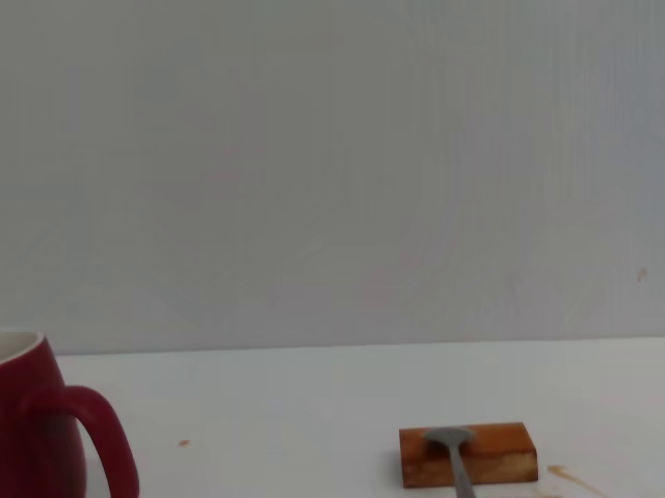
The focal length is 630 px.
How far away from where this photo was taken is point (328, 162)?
0.465 m

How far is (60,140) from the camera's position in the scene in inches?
19.37

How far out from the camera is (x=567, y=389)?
1.281ft

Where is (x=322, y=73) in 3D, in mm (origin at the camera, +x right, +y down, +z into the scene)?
(-12, -127, 450)

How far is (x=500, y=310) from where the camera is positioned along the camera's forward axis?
1.558 ft

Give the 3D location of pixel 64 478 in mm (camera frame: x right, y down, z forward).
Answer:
(-118, 98, 272)

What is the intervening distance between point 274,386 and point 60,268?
0.718ft

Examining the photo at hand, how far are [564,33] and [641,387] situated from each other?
23.4cm

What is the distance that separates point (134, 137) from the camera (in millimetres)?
481

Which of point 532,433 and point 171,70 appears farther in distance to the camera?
point 171,70

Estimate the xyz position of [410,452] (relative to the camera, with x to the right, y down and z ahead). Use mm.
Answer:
(34, 97, 302)

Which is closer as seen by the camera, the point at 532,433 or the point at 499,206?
the point at 532,433

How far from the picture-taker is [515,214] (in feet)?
1.499

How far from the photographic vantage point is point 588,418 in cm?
35.3

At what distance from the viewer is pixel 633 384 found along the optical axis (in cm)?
39.1

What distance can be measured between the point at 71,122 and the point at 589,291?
0.409 meters

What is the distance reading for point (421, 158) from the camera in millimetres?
456

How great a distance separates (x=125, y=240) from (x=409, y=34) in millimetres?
270

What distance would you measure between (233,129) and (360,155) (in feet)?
0.317

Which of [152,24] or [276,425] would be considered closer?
[276,425]

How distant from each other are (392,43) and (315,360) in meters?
0.236
